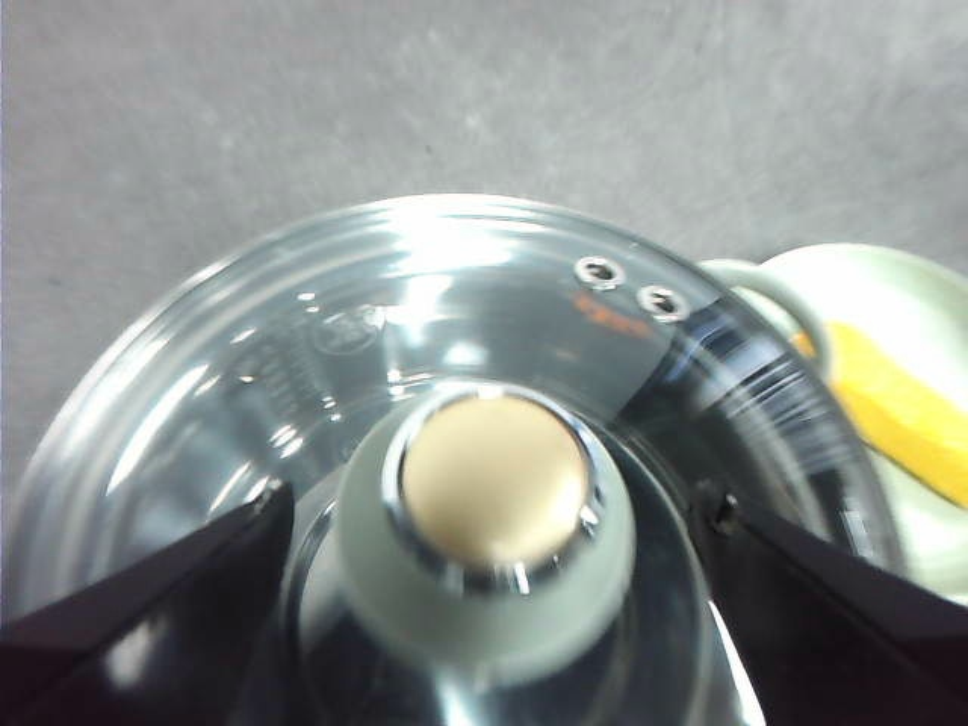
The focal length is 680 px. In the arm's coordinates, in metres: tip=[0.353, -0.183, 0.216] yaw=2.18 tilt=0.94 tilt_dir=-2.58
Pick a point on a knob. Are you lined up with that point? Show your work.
Knob: at (492, 515)
Spot straight below the gripper: (491, 519)
Error right in the picture ≈ 0.001 m
Error up in the picture ≈ 0.001 m
Picture right, in the arm's axes = (cos(yaw), sin(yaw)) = (cos(2.18), sin(2.18)) = (-0.572, 0.820)
Picture up, in the arm's axes = (-sin(yaw), cos(yaw)) = (-0.820, -0.572)
Move = error right · picture right + error up · picture up = 0.001 · (-0.572, 0.820) + 0.001 · (-0.820, -0.572) = (-0.001, 0.000) m
Goal = tip + move = (0.353, -0.183) + (-0.001, 0.000) = (0.352, -0.183) m
Length of the move = √((-0.001)² + 0.000²) = 0.001 m
Lined up (within 0.02 m)? 0.001 < 0.02, so yes
